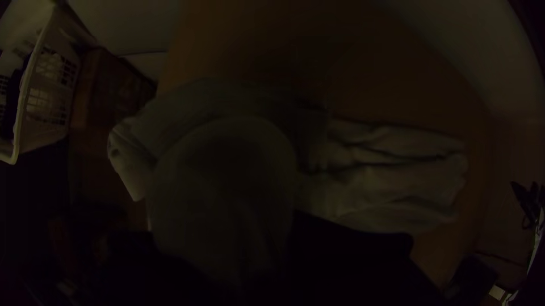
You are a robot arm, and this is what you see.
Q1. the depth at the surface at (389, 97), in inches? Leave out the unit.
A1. 9.9

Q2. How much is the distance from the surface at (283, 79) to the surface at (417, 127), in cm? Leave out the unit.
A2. 25.0

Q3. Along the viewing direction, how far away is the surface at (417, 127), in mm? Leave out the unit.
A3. 257

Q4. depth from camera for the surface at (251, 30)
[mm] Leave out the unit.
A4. 228

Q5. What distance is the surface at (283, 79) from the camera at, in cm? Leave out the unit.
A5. 23.1

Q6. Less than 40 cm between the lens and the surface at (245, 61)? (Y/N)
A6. Y

